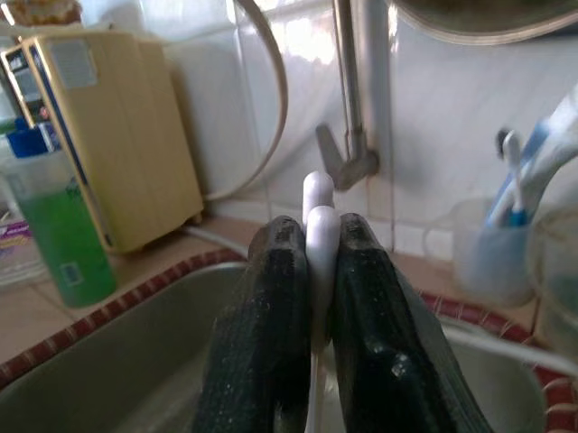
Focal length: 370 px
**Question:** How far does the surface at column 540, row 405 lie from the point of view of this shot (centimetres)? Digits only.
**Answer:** 24.6

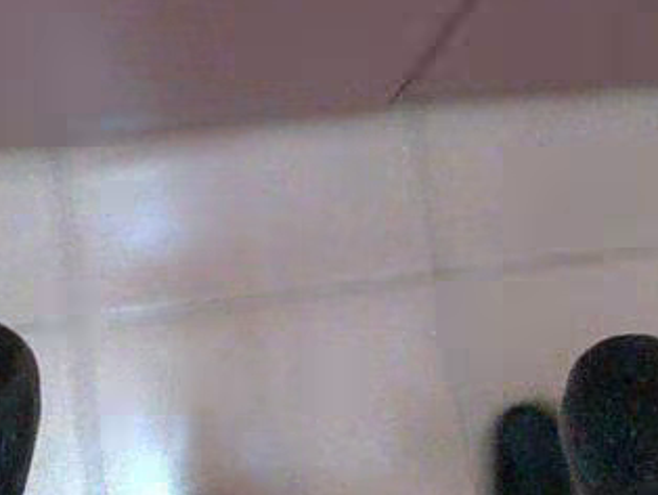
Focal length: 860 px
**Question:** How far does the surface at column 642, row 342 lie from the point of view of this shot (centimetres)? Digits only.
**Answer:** 9.9

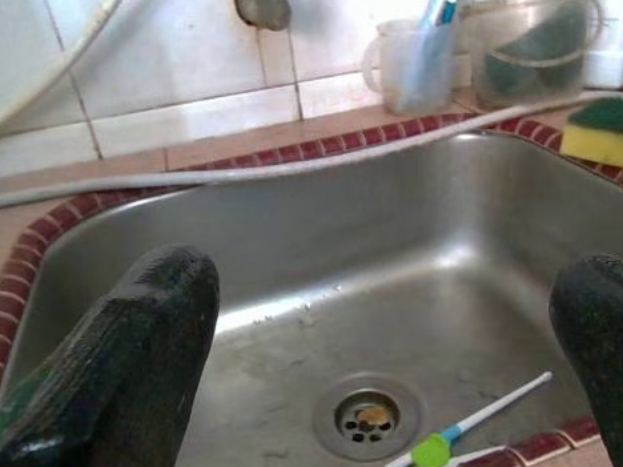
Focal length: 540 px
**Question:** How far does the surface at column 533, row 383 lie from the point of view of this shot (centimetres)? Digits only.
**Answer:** 40.9

